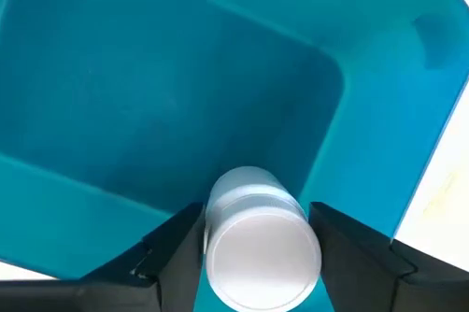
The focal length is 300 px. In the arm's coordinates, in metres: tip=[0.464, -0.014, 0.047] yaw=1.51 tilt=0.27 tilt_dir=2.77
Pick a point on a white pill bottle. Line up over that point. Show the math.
White pill bottle: at (260, 247)
Going straight down, the gripper lands at: (264, 218)
Offset right in the image ≈ -0.005 m
Offset up in the image ≈ -0.002 m
Image right, in the arm's axes = (cos(yaw), sin(yaw)) = (cos(1.51), sin(1.51)) = (0.061, 0.998)
Image up, in the arm's axes = (-sin(yaw), cos(yaw)) = (-0.998, 0.061)
Move = offset right · image right + offset up · image up = -0.005 · (0.061, 0.998) + (-0.002) · (-0.998, 0.061) = (0.002, -0.005) m
Goal = tip + move = (0.464, -0.014) + (0.002, -0.005) = (0.466, -0.019) m
Length of the move = √(0.002² + (-0.005)²) = 0.005 m
Lined up already (within 0.02 m)? 0.005 < 0.02, so yes
